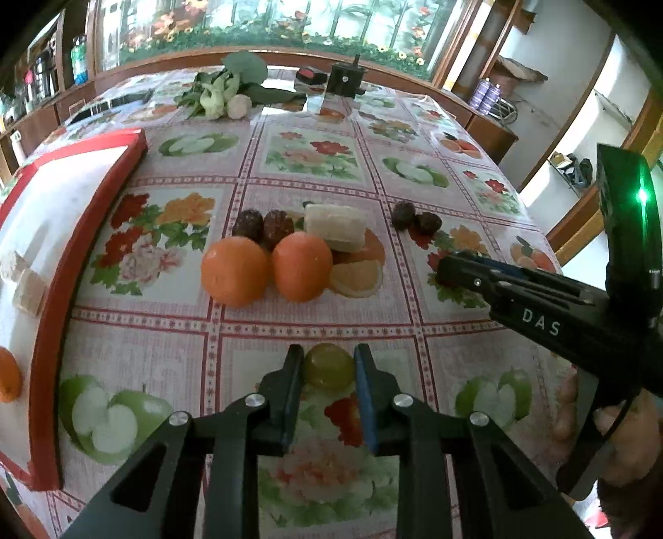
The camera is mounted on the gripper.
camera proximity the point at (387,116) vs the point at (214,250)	The point at (214,250)
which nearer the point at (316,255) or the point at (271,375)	The point at (271,375)
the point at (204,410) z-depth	4.0 inches
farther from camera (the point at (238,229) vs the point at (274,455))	The point at (238,229)
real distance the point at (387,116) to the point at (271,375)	16.3 inches
